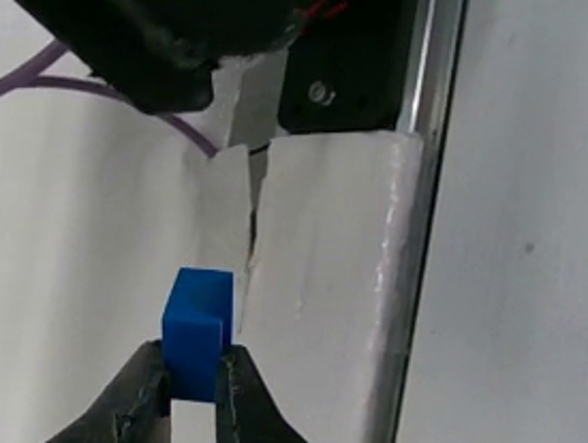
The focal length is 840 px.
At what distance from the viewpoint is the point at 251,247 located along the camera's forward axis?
0.437 metres

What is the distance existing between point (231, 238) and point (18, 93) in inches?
13.13

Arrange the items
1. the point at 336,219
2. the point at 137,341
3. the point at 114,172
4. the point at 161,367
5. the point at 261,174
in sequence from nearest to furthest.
the point at 161,367
the point at 336,219
the point at 261,174
the point at 137,341
the point at 114,172

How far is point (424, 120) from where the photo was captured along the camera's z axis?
1.234ft

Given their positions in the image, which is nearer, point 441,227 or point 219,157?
point 441,227

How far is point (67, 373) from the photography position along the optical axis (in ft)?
1.774

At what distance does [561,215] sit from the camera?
32.4 cm

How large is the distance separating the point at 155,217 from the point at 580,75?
27.3 centimetres

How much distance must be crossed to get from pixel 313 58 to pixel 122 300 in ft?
0.654

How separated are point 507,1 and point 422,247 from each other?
109 mm

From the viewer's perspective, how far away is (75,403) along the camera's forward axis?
0.526 m

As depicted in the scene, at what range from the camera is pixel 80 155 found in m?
0.594

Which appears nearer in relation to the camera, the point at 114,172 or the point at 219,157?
the point at 219,157

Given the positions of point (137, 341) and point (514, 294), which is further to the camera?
point (137, 341)

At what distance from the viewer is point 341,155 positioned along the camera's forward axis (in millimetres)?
398

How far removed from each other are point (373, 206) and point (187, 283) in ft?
0.810

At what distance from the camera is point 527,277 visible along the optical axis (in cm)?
32.6

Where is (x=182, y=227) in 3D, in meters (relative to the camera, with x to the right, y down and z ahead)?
(-0.066, 0.004, 0.493)

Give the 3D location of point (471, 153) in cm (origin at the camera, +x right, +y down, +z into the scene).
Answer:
(7.3, -2.8, 35.8)

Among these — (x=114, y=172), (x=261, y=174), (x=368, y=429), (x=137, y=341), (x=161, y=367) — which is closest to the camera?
(x=161, y=367)

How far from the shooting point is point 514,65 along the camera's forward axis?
35.4 cm

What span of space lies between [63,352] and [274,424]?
18.87 inches

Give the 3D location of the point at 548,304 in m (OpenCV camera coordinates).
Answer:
(0.094, 0.031, 0.318)
